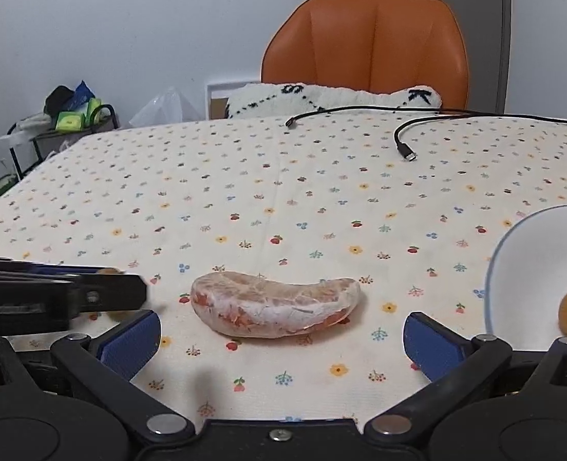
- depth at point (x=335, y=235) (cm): 25.0
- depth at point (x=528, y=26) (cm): 113.5
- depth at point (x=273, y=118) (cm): 46.6
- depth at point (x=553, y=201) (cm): 25.8
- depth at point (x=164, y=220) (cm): 28.5
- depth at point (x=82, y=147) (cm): 45.7
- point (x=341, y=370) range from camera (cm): 16.5
